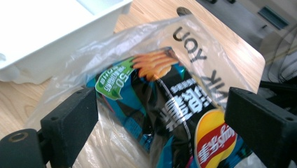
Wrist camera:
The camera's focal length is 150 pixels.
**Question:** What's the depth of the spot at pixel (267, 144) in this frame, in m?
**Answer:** approximately 0.066 meters

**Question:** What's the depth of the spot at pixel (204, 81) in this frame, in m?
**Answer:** approximately 0.258 meters

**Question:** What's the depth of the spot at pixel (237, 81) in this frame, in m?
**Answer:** approximately 0.224 meters

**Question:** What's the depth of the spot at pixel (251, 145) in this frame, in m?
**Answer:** approximately 0.075 meters

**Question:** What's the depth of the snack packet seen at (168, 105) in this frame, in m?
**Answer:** approximately 0.141 meters

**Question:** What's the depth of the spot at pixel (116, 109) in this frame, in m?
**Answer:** approximately 0.190 meters

